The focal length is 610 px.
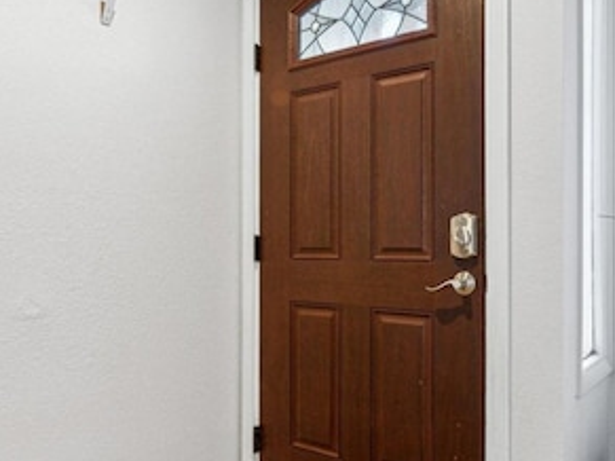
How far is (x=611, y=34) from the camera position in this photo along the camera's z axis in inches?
89.9

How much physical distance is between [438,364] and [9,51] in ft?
5.52

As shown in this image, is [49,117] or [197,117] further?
[197,117]

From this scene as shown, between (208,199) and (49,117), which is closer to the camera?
(49,117)

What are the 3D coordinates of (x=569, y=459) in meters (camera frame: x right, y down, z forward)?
(0.78, 0.68, 1.76)

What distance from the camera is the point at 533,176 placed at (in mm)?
1820

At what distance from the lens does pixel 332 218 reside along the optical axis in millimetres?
2302

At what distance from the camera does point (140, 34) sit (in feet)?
7.46

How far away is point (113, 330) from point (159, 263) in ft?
1.00

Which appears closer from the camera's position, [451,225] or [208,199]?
[451,225]

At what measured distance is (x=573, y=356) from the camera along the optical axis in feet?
5.92

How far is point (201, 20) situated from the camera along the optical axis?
97.9 inches

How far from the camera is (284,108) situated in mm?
2475

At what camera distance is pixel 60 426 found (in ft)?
6.57

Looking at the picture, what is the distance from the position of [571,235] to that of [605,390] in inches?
27.7

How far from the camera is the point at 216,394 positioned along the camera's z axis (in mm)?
2512

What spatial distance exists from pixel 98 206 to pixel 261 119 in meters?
0.78

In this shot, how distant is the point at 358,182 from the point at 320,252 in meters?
0.31

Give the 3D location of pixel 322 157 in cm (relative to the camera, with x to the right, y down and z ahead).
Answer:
(6, -27, 234)

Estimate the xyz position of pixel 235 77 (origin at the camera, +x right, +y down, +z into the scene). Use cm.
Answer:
(-30, -64, 261)

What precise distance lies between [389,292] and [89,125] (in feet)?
3.87
